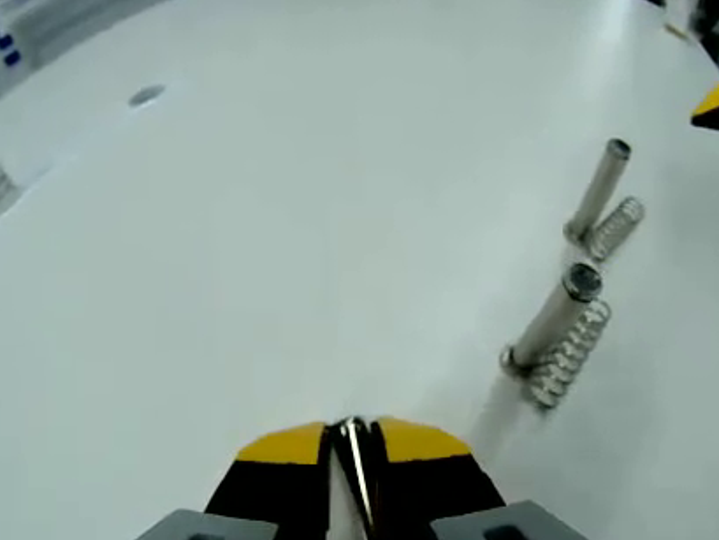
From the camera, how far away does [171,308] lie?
6.06 inches

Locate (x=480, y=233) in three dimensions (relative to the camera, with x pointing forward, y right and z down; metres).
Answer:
(0.172, 0.058, -0.017)

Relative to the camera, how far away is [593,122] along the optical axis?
23.2cm

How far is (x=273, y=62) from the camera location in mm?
300

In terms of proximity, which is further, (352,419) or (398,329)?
(398,329)

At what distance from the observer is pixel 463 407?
126mm

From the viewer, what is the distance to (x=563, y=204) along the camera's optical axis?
0.182 m

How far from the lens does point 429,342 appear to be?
0.467ft

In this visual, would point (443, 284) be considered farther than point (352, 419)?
Yes

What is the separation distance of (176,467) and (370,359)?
86 mm

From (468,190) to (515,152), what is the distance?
0.174 ft

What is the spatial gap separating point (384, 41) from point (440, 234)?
255mm

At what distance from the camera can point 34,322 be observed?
147 mm

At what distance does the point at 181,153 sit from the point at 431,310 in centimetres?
18.9

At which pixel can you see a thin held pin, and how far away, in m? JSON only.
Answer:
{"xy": [350, 459], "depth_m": 0.110}

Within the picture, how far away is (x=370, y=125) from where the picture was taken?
0.746 feet

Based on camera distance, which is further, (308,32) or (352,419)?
(308,32)

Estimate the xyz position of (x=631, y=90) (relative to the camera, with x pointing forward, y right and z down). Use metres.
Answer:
(0.275, 0.283, -0.177)
